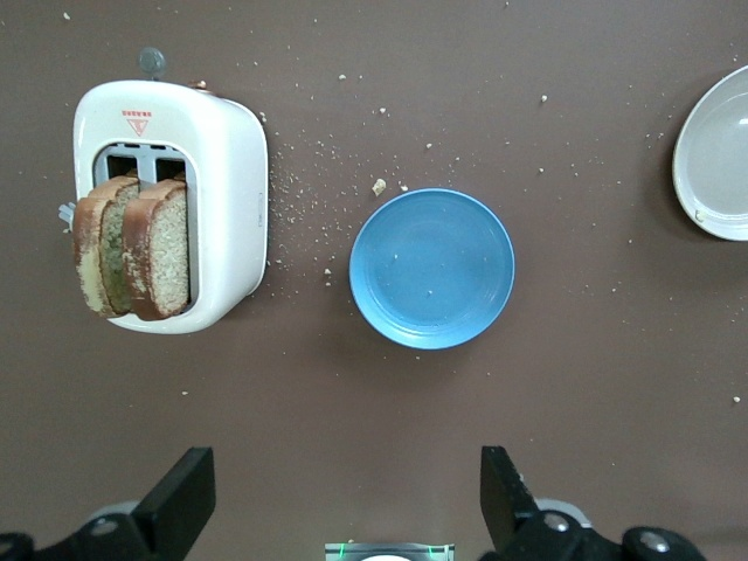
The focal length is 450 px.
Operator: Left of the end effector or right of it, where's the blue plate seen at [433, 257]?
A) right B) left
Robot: A) right
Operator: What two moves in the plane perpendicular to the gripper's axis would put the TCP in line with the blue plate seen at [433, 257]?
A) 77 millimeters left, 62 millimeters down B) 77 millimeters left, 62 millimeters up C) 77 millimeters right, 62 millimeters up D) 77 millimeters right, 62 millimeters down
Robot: C) 77 millimeters right, 62 millimeters up
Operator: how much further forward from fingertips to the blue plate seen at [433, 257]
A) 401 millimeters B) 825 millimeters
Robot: A) 401 millimeters
